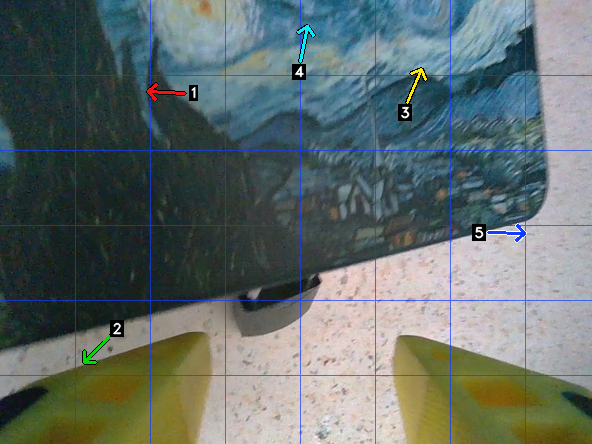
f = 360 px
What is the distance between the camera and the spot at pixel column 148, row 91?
About 67 millimeters.
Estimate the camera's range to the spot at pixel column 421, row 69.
About 97 millimeters.
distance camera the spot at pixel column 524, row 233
About 234 millimeters.
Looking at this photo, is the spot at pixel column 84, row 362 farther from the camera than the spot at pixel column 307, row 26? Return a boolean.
True
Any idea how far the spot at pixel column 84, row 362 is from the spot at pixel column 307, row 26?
About 131 millimeters.
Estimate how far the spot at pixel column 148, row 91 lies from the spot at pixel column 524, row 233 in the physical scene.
About 246 millimeters.
